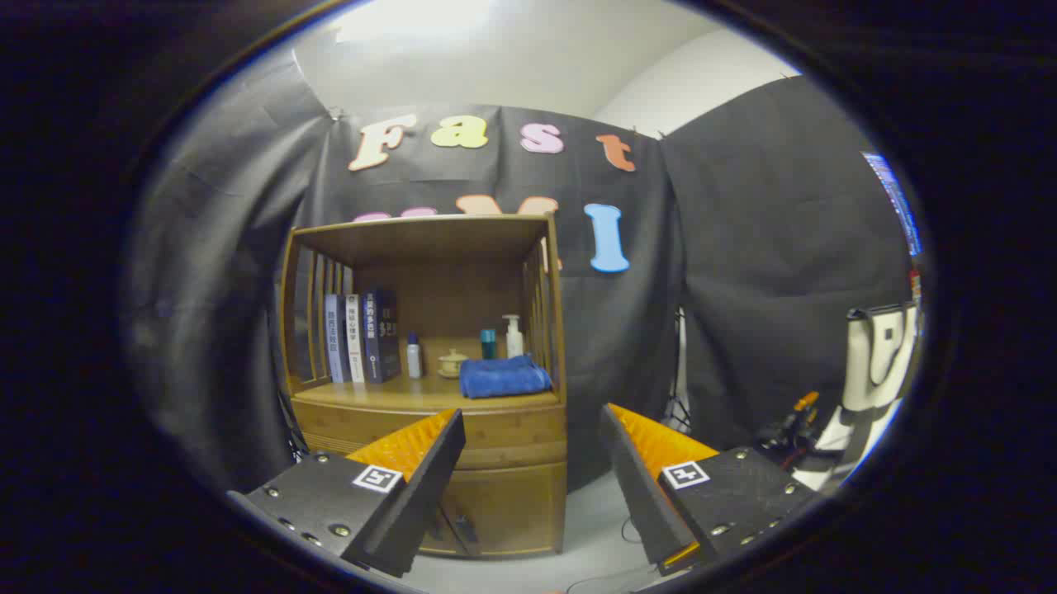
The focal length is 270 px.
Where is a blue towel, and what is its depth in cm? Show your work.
Pixel: (493, 376)
Edges: (460, 380), (546, 372)
Size in the image = sqrt((546 - 460)^2 + (380 - 372)^2) = 86 px
Physical size: about 17.1 cm
Depth = focal length * physical size / size in the image = 270 * 17.1 / 86 = 53.7 cm
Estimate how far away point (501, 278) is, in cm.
83.3
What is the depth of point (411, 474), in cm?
7.1
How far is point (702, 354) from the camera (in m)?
1.034
